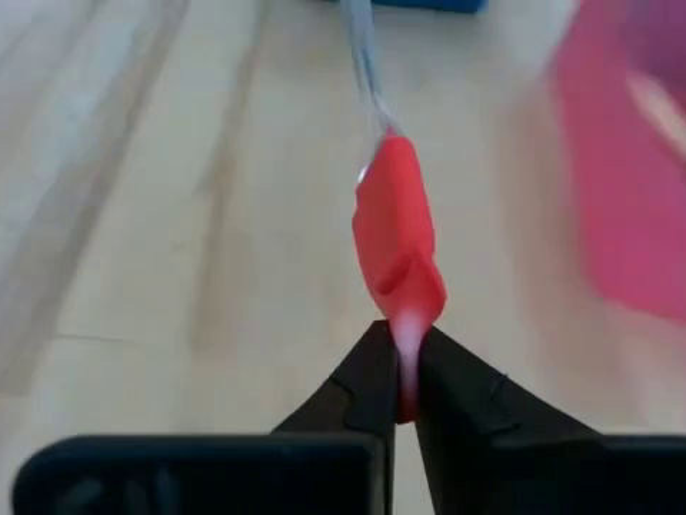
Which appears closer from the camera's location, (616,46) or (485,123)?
(485,123)

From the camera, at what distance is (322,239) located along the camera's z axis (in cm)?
20.9

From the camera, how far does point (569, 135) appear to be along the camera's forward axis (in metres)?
0.307

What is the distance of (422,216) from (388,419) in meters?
0.052

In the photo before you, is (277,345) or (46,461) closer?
(46,461)

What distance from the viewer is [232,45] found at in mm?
287

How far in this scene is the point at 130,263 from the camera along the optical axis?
0.599 ft

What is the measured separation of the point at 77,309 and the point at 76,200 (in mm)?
54

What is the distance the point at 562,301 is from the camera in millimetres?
217

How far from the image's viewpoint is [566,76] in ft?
1.135

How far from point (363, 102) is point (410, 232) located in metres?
0.202

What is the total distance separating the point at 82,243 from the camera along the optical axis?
184 mm

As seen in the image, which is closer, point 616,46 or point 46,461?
point 46,461

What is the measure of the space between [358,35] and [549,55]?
0.169 meters

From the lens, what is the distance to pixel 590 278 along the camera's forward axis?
23.0 centimetres

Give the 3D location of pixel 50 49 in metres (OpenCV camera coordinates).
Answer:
(-0.159, -0.113, 0.250)

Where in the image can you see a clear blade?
(365, 55)

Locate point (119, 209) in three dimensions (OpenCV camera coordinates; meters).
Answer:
(-0.095, -0.020, 0.197)
